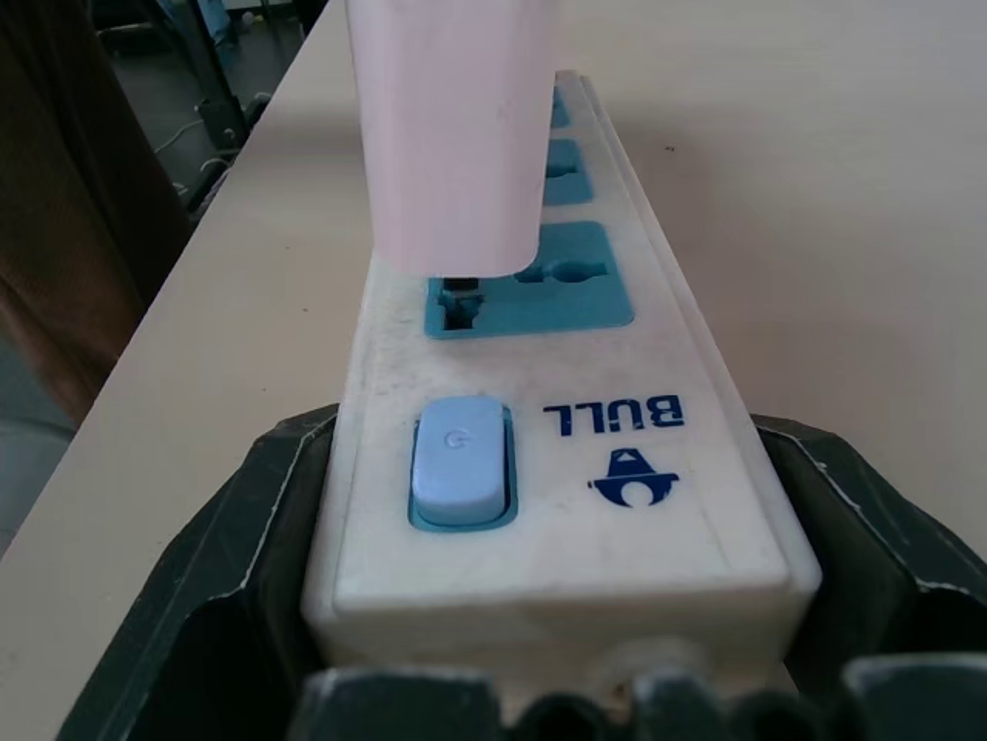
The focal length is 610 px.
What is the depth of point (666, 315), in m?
0.089
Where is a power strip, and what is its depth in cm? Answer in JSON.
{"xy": [622, 570], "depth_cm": 6.3}
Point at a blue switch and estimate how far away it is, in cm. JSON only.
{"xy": [457, 470], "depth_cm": 6.9}
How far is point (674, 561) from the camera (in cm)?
6.3
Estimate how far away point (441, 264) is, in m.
0.079
